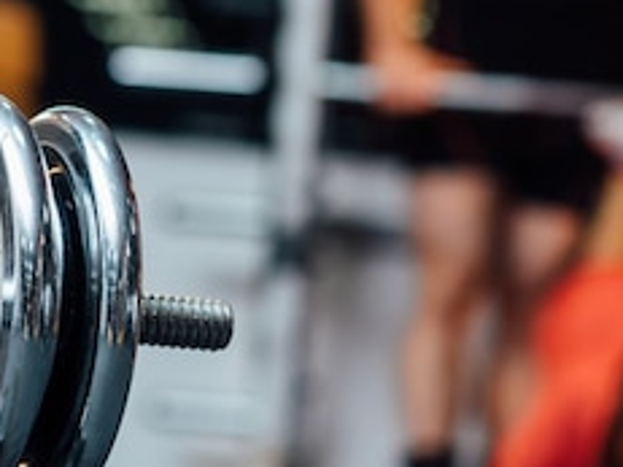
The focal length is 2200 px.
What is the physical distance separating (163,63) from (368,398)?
731 millimetres

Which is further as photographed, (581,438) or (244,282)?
(244,282)

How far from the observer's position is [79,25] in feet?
13.6

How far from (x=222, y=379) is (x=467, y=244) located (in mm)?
596

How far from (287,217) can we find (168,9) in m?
1.38

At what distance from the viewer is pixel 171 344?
102 cm

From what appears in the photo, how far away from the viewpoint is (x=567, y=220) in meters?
3.27

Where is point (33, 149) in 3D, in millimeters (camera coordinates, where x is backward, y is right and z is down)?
(-928, -116, -35)

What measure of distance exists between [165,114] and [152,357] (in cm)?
43

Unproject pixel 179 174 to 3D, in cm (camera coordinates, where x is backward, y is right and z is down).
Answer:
(-365, -22, -10)

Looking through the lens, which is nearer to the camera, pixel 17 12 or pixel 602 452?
pixel 602 452

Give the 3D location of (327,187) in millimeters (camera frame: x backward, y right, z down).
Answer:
(-3591, 26, -75)

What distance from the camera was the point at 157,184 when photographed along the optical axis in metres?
3.63

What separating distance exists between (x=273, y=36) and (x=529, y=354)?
0.87 meters

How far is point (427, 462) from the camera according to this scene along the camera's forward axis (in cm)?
312

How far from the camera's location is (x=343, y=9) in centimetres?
377

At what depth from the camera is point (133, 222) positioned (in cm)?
95

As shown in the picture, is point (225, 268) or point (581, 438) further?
point (225, 268)

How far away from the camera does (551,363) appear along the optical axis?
3047mm

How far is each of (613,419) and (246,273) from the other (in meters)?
0.91

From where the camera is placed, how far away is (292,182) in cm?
309
